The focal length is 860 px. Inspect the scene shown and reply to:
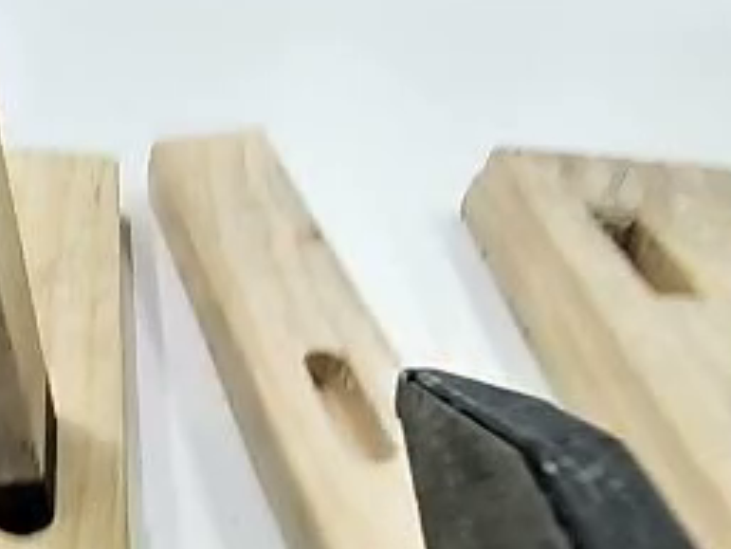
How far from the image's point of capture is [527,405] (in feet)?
0.28

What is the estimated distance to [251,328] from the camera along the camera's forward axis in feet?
0.59

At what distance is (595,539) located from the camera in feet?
0.21

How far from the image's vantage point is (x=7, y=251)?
3.98 inches

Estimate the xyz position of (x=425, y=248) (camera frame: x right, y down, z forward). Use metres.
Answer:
(0.016, -0.007, 0.258)

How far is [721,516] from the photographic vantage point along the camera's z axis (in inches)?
6.80

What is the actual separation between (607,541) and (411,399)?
0.04 metres

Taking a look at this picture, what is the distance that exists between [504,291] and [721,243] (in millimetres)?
55

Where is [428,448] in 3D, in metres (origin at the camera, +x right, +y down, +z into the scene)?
(0.006, 0.018, 0.093)

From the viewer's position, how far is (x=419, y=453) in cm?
9.6

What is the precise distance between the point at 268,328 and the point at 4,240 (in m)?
0.09

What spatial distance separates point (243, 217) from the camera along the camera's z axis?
210 millimetres

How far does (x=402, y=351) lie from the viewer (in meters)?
0.22

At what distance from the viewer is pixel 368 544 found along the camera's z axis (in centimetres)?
14.4

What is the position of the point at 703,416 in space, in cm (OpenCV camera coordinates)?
(6.7, 3.0, 19.1)
